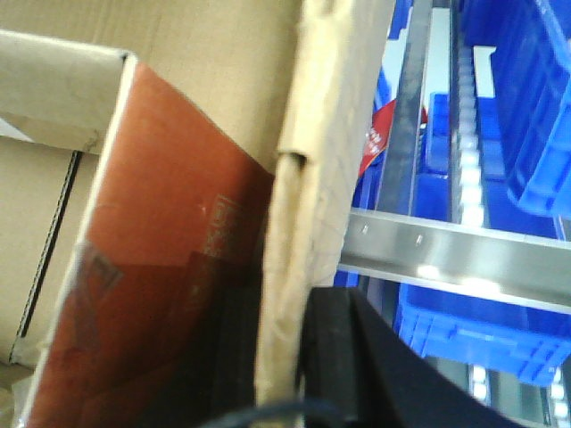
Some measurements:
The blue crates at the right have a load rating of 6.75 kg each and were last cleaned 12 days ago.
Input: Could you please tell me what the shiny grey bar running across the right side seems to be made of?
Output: Metal
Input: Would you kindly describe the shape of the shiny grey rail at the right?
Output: Long and straight
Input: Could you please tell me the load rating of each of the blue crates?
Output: 6.75 kg
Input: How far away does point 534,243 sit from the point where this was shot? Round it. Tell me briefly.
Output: Around 0.44 meters.
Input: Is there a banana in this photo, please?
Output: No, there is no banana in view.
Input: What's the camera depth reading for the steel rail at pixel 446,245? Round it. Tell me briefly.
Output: Estimated at 0.47 meters.
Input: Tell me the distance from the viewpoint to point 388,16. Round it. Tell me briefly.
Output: Roughly 0.26 meters from the viewpoint.
